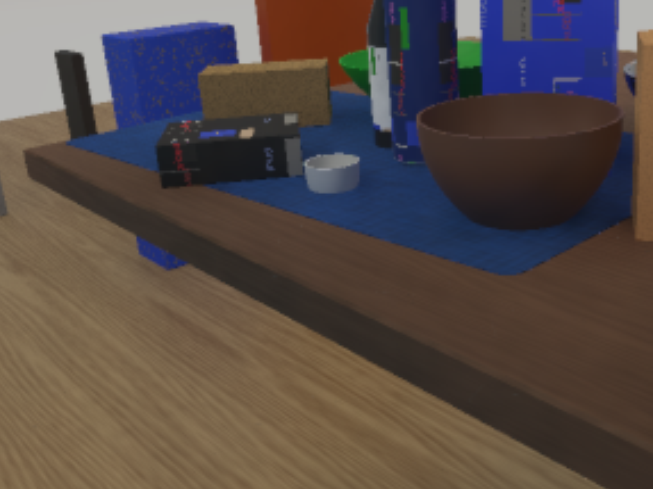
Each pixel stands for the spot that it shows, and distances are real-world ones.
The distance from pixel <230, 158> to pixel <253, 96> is 17.0 centimetres.
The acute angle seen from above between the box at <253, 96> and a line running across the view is 3°.
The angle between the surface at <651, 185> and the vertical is 0°.
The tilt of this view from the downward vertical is 69°.
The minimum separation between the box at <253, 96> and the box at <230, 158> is 8.8 centimetres.
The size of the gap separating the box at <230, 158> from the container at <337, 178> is 1.9 centimetres.
